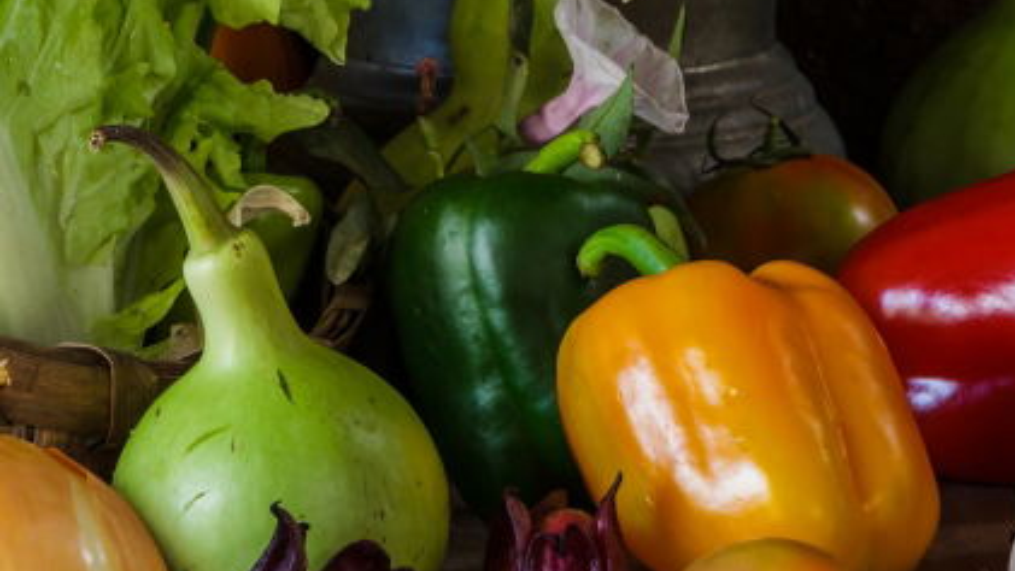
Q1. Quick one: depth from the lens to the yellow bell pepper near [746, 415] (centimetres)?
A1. Approx. 79.7 cm

